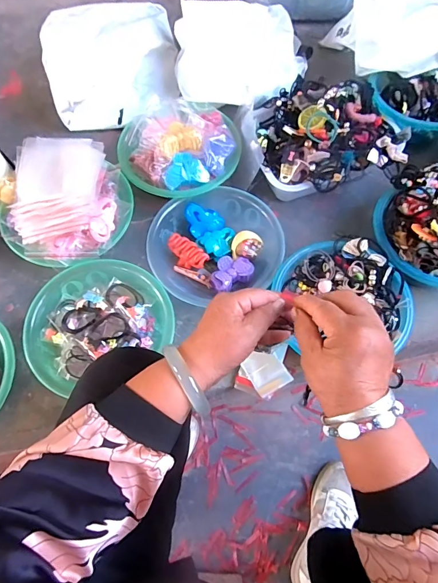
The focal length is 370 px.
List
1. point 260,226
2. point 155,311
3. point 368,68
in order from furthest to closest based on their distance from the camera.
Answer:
1. point 368,68
2. point 260,226
3. point 155,311

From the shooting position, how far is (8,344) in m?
0.59

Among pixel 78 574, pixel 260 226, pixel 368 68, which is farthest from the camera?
pixel 368 68

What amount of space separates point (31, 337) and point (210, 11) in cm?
79.6

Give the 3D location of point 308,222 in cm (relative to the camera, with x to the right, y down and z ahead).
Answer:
(18.3, -14.0, 77.1)

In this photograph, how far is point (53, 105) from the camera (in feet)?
2.72

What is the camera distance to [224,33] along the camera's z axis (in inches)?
33.98

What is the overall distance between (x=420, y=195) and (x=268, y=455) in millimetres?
572

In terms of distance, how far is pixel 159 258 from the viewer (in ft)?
2.26

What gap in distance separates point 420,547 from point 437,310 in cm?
55.1

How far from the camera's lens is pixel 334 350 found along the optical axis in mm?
301

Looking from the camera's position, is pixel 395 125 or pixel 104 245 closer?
pixel 104 245

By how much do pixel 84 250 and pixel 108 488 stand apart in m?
0.47

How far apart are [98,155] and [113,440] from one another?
0.56 m

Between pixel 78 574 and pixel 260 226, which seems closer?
pixel 78 574

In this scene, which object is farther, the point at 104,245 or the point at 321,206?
the point at 321,206

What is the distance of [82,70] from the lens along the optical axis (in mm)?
836

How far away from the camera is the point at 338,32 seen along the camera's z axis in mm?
929

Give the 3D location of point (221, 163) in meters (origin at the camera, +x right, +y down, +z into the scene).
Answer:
(0.004, -0.242, 0.717)

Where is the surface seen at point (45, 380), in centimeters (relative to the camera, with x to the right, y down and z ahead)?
(-27.5, 14.2, 57.3)

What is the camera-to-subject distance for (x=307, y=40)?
1.02 meters

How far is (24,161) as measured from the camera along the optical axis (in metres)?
0.66

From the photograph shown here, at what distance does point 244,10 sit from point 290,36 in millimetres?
118
